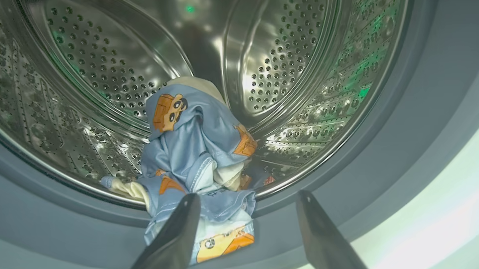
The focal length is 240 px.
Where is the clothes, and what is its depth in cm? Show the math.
Pixel: (195, 150)
Endpoints: (147, 210), (249, 133)
Span in the image = √((249 − 147)² + (210 − 133)²) = 128 px
True span ≈ 13.2 cm
Depth = focal length × true span ÷ span in the image = 240 × 13.2 ÷ 128 = 24.8 cm
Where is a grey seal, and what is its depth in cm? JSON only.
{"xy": [12, 220], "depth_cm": 14.9}
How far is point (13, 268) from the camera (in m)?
0.14
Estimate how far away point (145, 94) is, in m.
0.46
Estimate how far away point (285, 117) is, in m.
0.51
